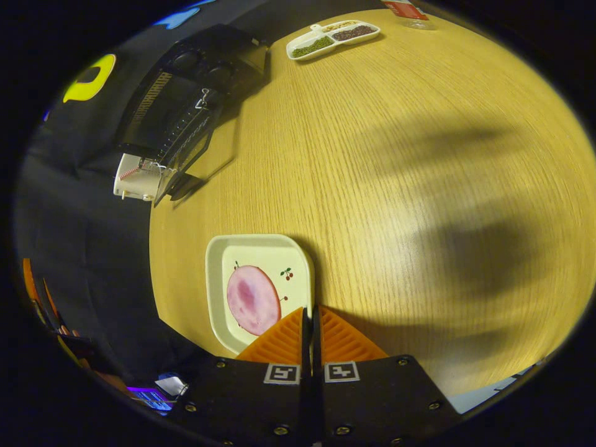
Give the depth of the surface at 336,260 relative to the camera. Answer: That's 14.4cm.
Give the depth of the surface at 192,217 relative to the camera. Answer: That's 31.2cm.
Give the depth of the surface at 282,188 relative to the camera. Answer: That's 18.6cm.
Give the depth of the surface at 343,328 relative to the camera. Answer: That's 10.7cm.
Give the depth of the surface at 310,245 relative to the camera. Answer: That's 16.0cm.
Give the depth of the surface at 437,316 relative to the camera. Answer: That's 9.3cm.
